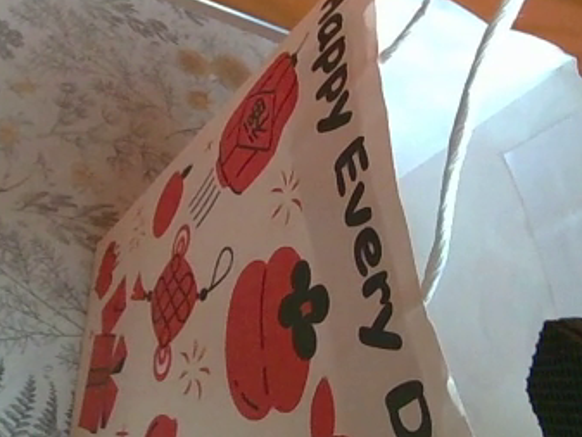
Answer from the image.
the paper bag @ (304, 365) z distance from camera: 199 mm
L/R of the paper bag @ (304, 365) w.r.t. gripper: right
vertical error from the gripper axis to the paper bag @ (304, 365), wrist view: 81 mm down
